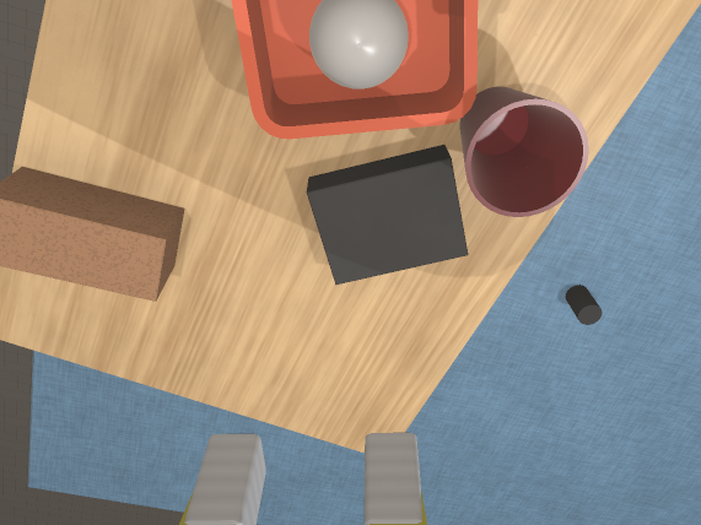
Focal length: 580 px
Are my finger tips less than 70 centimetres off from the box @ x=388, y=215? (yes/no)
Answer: Yes
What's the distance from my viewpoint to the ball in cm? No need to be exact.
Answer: The ball sits about 30 centimetres away.
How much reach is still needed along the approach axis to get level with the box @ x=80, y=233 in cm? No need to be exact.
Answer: 26 centimetres from the fingertips.
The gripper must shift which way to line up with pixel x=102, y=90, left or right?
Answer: The answer is left.
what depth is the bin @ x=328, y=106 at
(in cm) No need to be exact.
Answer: That's 37 centimetres.
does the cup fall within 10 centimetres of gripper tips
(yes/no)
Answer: No
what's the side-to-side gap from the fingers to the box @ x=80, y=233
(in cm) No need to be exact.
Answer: 17 centimetres to the left to line up with the box @ x=80, y=233.
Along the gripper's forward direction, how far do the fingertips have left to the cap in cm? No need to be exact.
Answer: 29 centimetres ahead.
